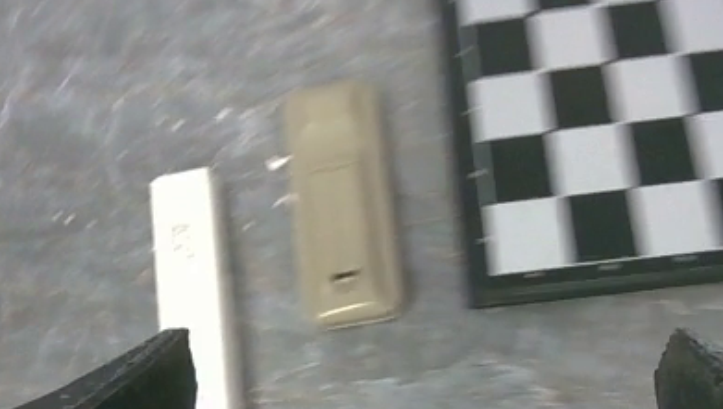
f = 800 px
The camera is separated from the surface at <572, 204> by 38.1 cm.
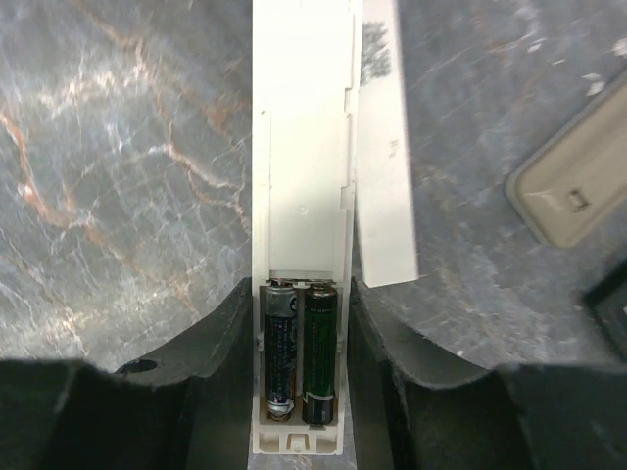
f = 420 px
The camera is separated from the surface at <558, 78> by 22.2 cm.
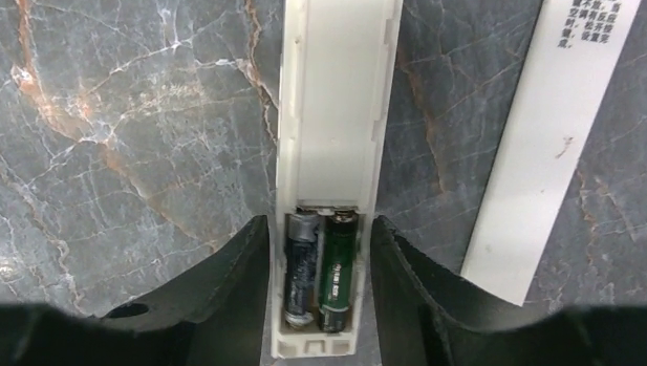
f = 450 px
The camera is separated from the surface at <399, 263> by 10.1 cm.
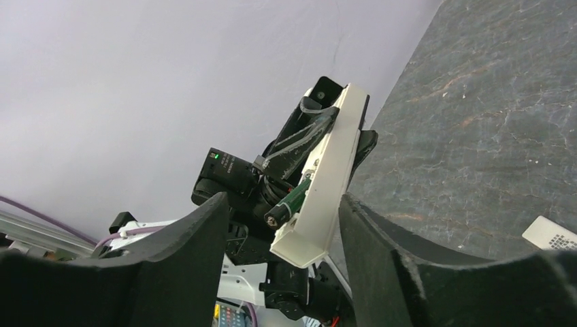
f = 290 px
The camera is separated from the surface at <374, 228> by 9.6 cm.
